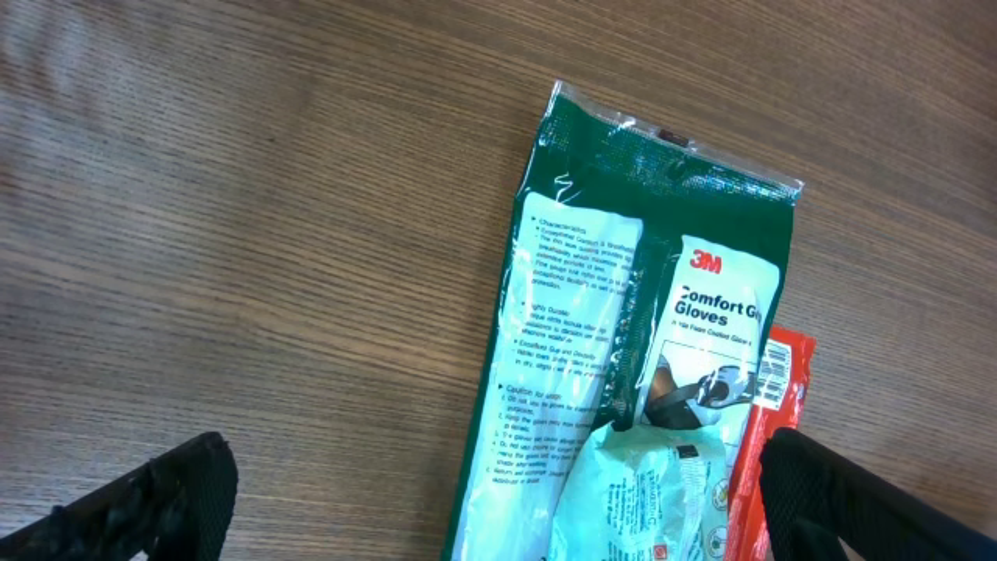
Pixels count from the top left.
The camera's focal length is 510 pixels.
[request] Is the red packet within a radius of 83 mm around the gripper fingertips?
[reply] no
